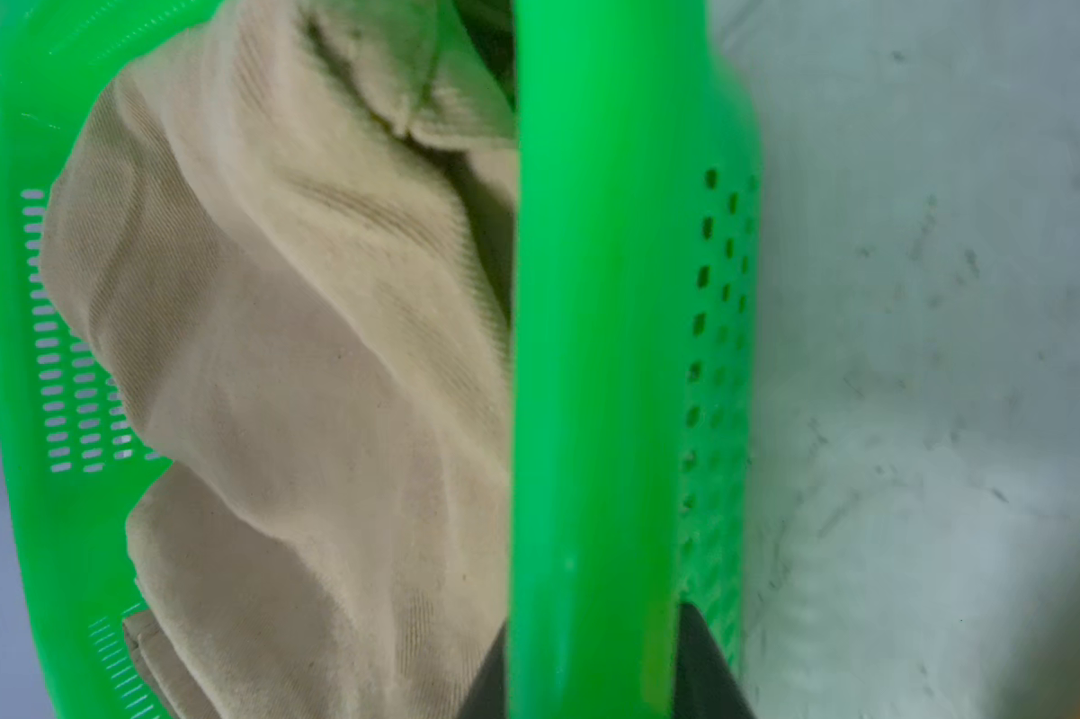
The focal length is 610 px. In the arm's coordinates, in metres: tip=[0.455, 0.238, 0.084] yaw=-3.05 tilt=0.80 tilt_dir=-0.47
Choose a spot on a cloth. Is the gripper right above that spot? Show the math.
Cloth: pixel (279, 226)
Going straight down, the gripper lands at: (779, 517)
Offset right in the image ≈ -0.088 m
Offset up in the image ≈ 0.063 m
Image right, in the arm's axes = (cos(yaw), sin(yaw)) = (cos(-3.05), sin(-3.05)) = (-0.996, -0.091)
Image up, in the arm's axes = (-sin(yaw), cos(yaw)) = (0.091, -0.996)
Move = offset right · image right + offset up · image up = -0.088 · (-0.996, -0.091) + 0.063 · (0.091, -0.996) = (0.093, -0.055) m
Goal = tip + move = (0.455, 0.238) + (0.093, -0.055) = (0.548, 0.183) m
Distance to move = √(0.093² + (-0.055)²) = 0.108 m
Lined up (within 0.02 m)? 0.108 ≥ 0.02, so no
